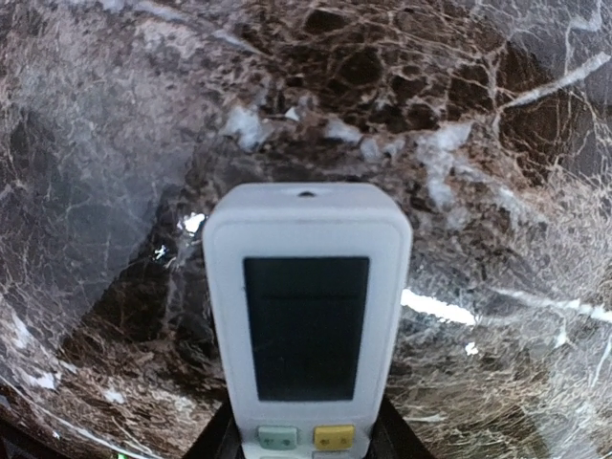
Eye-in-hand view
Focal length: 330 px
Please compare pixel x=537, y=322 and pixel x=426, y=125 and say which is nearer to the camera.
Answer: Pixel x=426, y=125
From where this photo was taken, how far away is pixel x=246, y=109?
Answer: 62 mm
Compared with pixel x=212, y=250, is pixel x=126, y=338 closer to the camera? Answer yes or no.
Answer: No
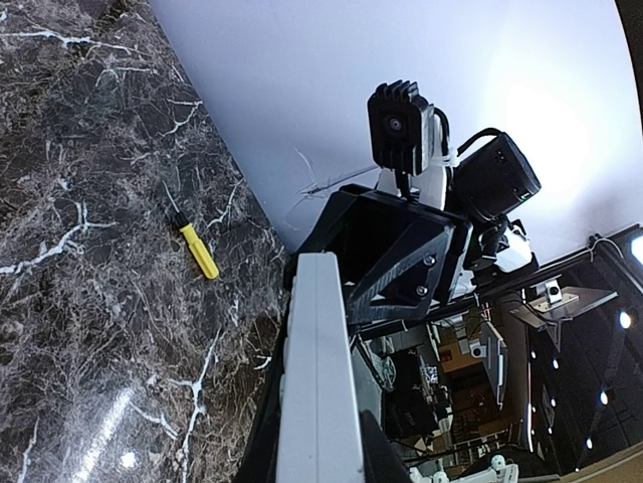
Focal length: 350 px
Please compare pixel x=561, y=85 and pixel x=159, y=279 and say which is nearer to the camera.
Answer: Pixel x=159, y=279
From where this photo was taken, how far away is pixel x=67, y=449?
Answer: 193 mm
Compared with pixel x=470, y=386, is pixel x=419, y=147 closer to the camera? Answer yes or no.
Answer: Yes
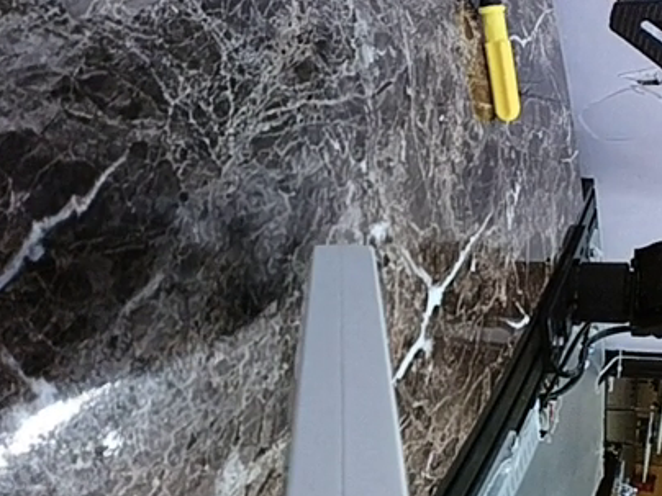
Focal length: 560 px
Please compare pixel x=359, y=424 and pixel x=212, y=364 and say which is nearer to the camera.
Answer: Pixel x=359, y=424
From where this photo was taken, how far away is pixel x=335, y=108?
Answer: 226 mm
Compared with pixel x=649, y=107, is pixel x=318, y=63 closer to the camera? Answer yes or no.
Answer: Yes
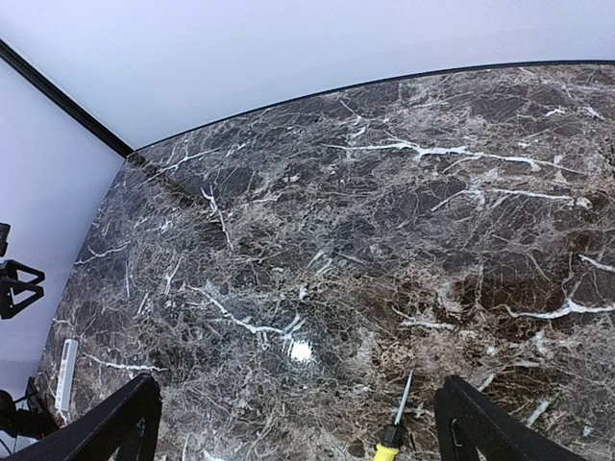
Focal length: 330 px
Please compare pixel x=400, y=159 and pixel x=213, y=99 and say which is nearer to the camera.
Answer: Pixel x=400, y=159
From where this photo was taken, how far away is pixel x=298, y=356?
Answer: 313 mm
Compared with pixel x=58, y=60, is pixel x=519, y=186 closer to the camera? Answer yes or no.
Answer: Yes
